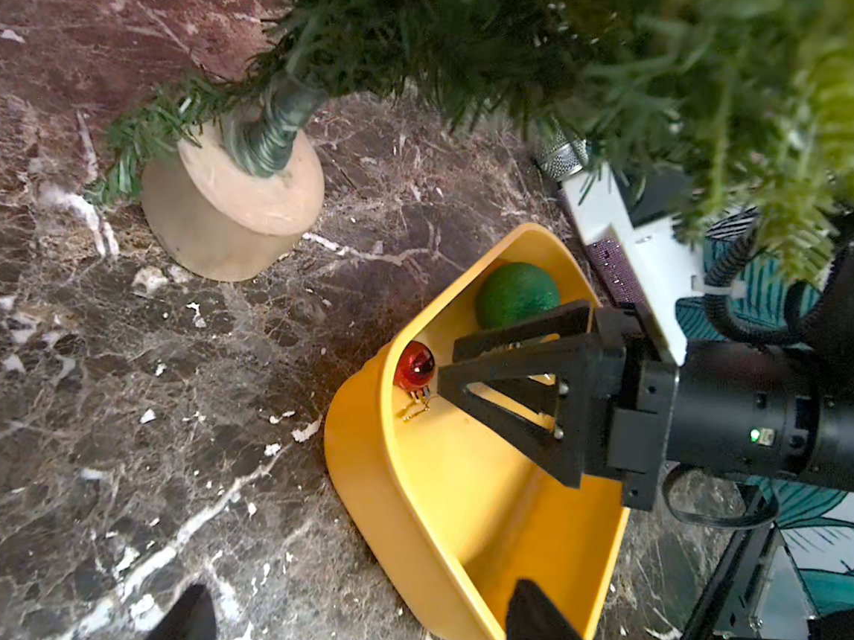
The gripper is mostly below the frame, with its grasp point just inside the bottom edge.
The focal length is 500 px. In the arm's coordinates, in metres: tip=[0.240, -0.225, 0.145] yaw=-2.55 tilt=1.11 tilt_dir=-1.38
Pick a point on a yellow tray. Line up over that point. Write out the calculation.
Yellow tray: at (376, 446)
Where the gripper would land: (140, 612)
Gap right in the image ≈ 0.061 m
Gap up in the image ≈ 0.055 m
Image right, in the arm's axes = (cos(yaw), sin(yaw)) = (cos(-2.55), sin(-2.55)) = (-0.830, -0.558)
Image up, in the arm's axes = (-sin(yaw), cos(yaw)) = (0.558, -0.830)
Move = gap right × image right + gap up × image up = 0.061 × (-0.830, -0.558) + 0.055 × (0.558, -0.830) = (-0.020, -0.080) m
Goal = tip + move = (0.240, -0.225) + (-0.020, -0.080) = (0.220, -0.305) m
Length of the move = √((-0.020)² + (-0.080)²) = 0.082 m
Lined up to begin with (within 0.02 m)? 0.082 ≥ 0.02, so no
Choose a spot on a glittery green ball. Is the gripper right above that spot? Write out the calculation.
Glittery green ball: at (514, 294)
Where the gripper would land: (140, 612)
Gap right in the image ≈ 0.187 m
Gap up in the image ≈ 0.173 m
Image right, in the arm's axes = (cos(yaw), sin(yaw)) = (cos(-2.55), sin(-2.55)) = (-0.830, -0.558)
Image up, in the arm's axes = (-sin(yaw), cos(yaw)) = (0.558, -0.830)
Move = gap right × image right + gap up × image up = 0.187 × (-0.830, -0.558) + 0.173 × (0.558, -0.830) = (-0.059, -0.248) m
Goal = tip + move = (0.240, -0.225) + (-0.059, -0.248) = (0.181, -0.473) m
Length of the move = √((-0.059)² + (-0.248)²) = 0.255 m
Lined up (within 0.02 m)? 0.255 ≥ 0.02, so no
